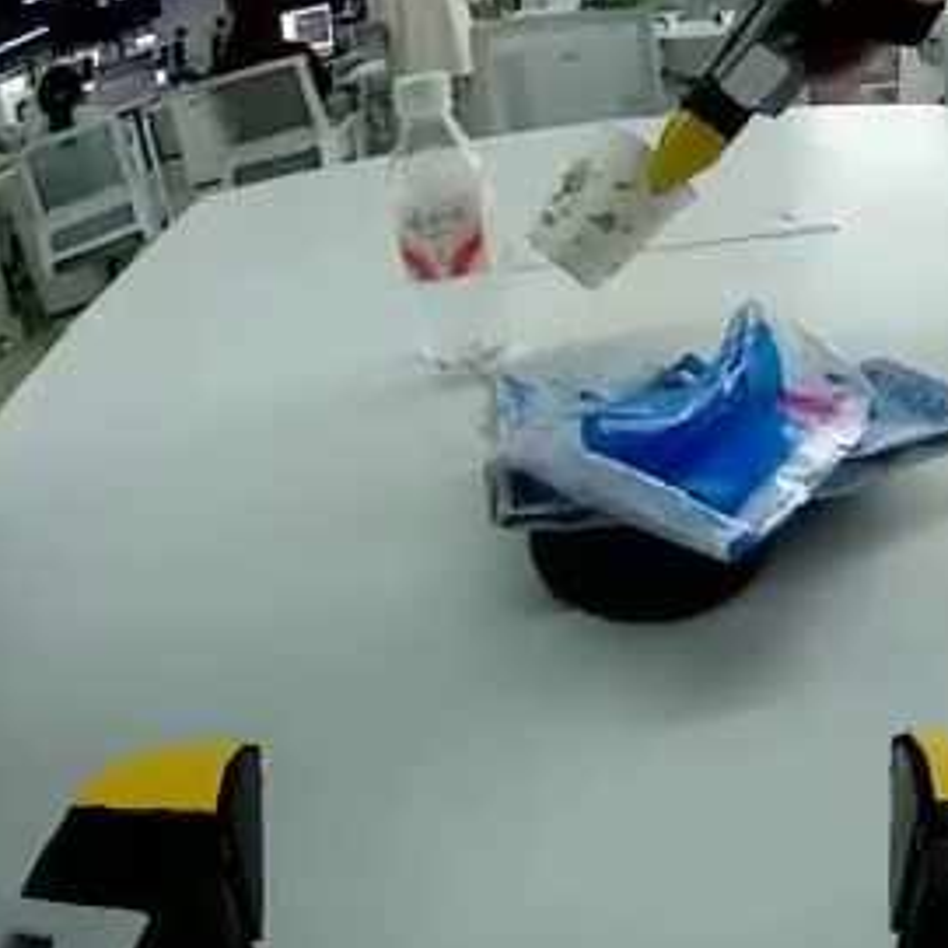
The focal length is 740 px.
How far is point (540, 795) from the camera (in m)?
0.208
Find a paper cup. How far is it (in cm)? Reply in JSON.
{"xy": [603, 211], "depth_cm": 38.4}
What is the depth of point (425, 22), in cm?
243.9
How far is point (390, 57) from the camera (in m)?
2.521
